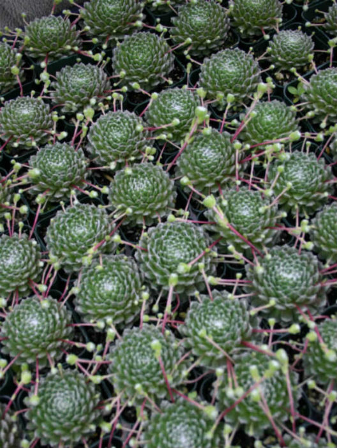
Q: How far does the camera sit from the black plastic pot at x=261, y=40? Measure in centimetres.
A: 84.3 cm
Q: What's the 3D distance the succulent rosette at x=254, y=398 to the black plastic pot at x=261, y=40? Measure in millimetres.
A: 461 mm
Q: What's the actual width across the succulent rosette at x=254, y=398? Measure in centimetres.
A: 7.1 cm
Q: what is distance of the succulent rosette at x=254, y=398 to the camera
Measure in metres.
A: 0.574 m
